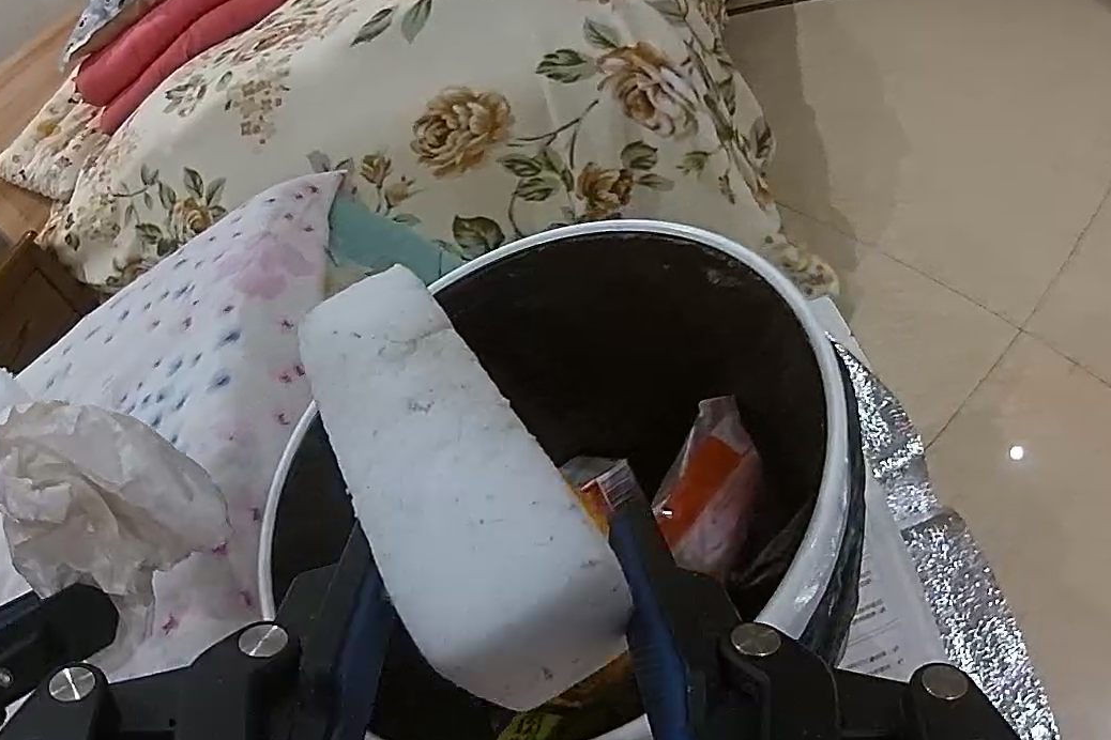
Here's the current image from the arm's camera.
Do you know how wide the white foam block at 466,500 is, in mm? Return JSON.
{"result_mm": 28}
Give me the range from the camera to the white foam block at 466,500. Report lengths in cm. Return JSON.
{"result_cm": 8.9}
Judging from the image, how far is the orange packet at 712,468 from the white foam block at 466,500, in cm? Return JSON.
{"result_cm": 19.0}
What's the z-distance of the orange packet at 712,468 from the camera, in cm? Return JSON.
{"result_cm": 25.4}
